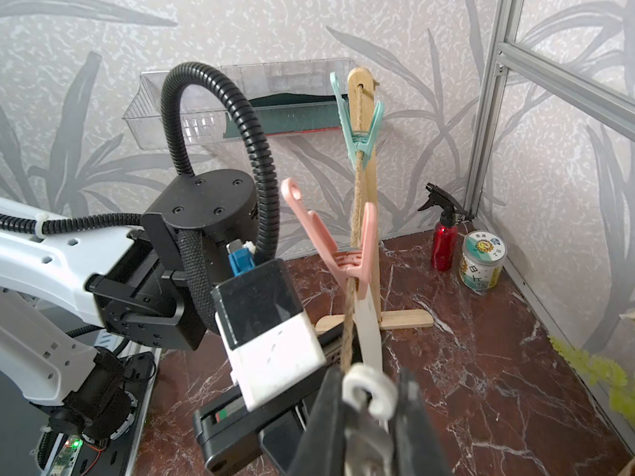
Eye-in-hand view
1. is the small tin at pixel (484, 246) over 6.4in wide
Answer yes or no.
No.
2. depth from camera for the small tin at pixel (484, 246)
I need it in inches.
25.7
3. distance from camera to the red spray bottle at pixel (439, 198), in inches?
25.1
